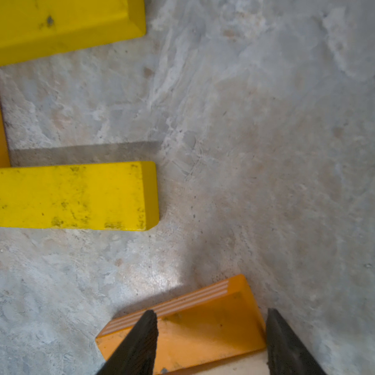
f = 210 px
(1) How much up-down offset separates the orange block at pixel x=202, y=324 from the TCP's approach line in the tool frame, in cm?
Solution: 0.4 cm down
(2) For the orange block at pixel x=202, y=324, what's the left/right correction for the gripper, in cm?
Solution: 0.3 cm to the left
